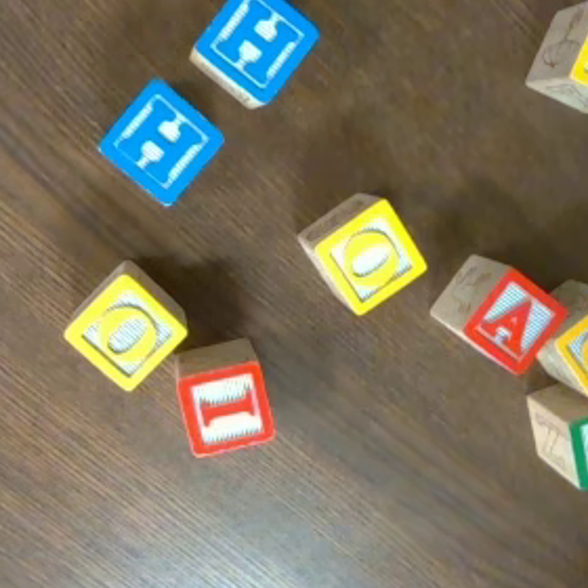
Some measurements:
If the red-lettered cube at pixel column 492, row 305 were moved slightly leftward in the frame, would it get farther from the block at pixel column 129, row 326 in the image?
no

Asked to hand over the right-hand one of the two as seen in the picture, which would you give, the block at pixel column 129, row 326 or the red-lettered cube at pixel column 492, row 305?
the red-lettered cube

